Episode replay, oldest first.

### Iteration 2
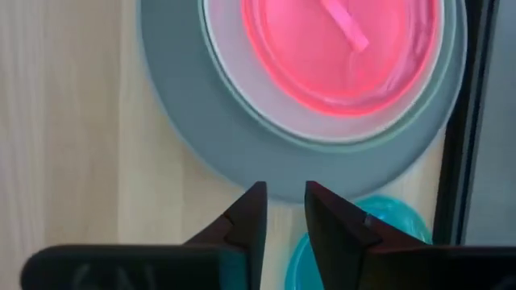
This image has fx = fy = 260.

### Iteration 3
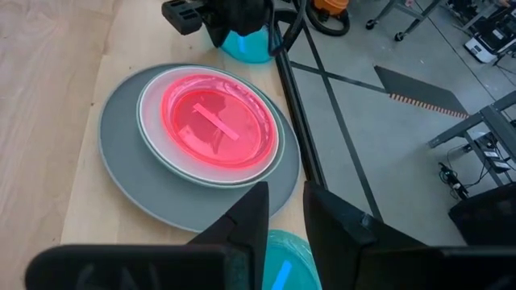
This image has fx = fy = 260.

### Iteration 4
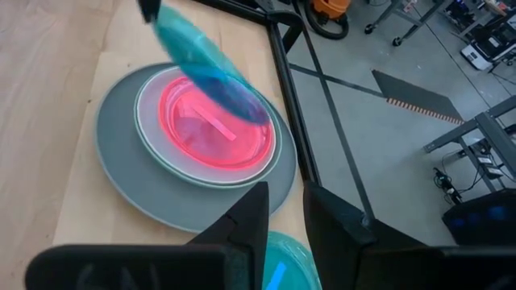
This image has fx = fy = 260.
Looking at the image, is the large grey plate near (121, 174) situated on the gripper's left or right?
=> left
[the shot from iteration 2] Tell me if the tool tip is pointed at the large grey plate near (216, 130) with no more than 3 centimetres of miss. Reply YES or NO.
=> NO
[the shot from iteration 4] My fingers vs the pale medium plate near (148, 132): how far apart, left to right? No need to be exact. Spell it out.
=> left thirteen centimetres
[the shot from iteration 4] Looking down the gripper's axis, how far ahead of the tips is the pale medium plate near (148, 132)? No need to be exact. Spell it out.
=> eighteen centimetres
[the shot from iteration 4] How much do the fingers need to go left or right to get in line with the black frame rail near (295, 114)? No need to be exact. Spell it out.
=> right five centimetres
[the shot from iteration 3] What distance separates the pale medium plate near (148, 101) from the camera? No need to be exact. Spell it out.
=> thirty-one centimetres
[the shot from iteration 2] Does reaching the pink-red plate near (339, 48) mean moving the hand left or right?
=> right
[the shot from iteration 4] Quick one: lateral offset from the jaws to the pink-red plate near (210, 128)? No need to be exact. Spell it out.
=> left seven centimetres
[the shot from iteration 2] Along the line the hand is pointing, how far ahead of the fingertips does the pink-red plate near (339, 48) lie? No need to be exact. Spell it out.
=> twelve centimetres
